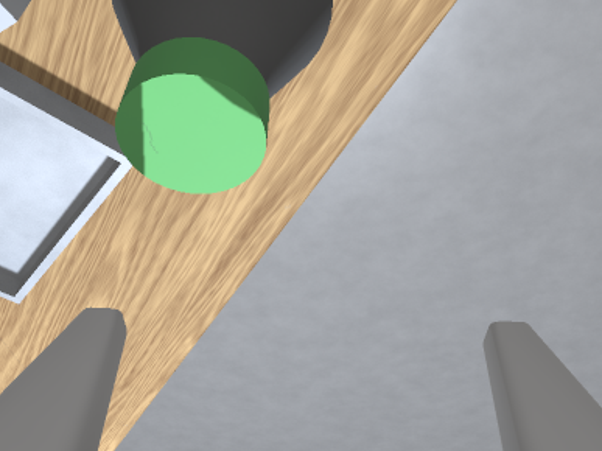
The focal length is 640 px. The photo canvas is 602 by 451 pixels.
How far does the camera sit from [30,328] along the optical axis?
503mm

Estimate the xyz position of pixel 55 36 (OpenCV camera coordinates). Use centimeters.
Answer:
(-12.2, -9.4, 31.9)

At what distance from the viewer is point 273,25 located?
0.142 metres

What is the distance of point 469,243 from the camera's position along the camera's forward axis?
4.484 feet

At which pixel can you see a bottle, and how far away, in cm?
(221, 8), 13.5 cm

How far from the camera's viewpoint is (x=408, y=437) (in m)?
2.017

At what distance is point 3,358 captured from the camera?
53.5 cm

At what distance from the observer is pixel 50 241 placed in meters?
0.425

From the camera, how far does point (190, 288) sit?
46.2 cm

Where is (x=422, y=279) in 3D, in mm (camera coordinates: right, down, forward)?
(273, 121, 1456)

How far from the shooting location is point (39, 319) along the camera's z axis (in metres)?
0.494
